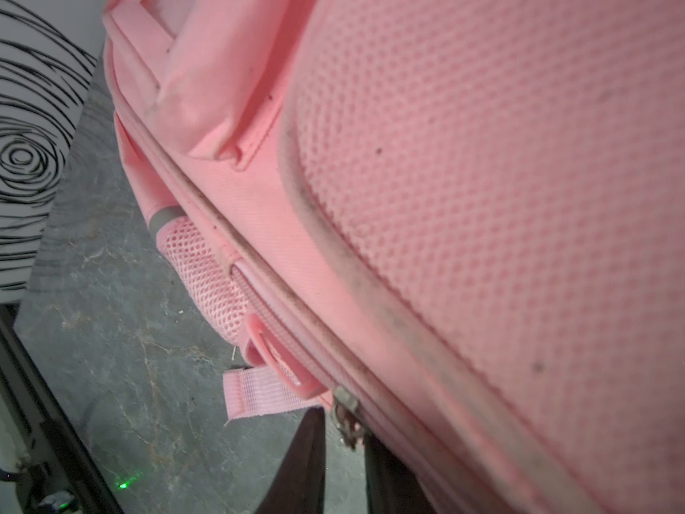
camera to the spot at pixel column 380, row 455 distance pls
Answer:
7.0 cm.
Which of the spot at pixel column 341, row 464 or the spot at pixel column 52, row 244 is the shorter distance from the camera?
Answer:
The spot at pixel column 341, row 464.
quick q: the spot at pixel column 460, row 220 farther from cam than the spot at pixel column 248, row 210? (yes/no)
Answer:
No.
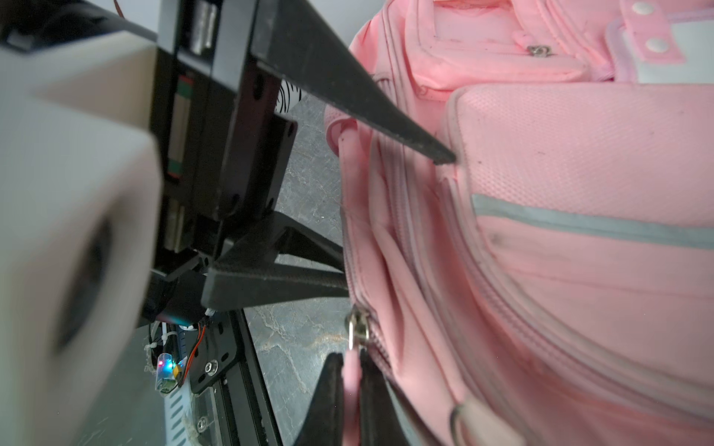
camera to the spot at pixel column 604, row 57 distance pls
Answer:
12.8 cm.
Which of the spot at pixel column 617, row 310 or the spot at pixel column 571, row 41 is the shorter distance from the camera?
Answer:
The spot at pixel column 617, row 310.
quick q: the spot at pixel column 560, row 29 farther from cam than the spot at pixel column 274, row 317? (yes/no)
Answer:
No.
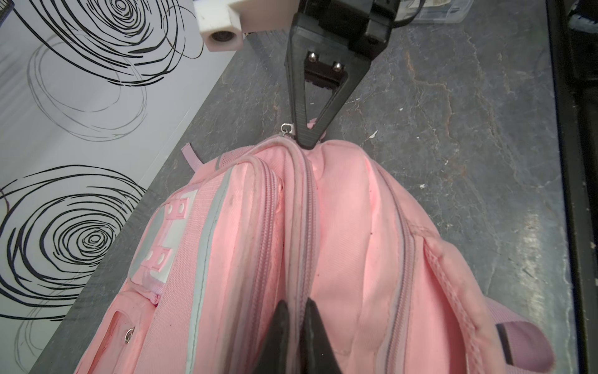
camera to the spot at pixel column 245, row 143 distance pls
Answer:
44.1 cm.
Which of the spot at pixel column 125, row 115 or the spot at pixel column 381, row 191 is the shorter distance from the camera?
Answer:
The spot at pixel column 381, row 191.
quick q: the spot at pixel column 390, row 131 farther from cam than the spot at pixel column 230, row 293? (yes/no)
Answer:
Yes.
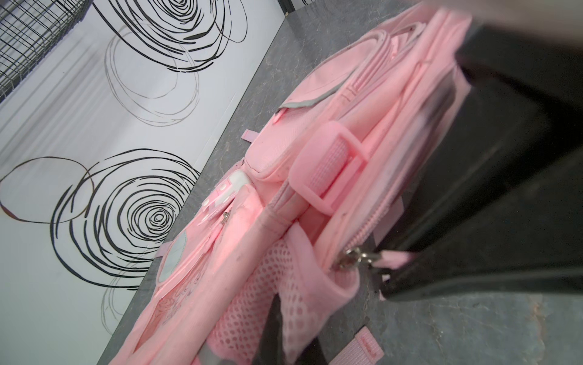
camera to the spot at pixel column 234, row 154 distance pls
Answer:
48.8 cm.
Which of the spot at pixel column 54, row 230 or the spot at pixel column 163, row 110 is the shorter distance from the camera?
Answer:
The spot at pixel column 54, row 230.
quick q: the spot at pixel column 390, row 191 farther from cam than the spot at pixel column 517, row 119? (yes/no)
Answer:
Yes.
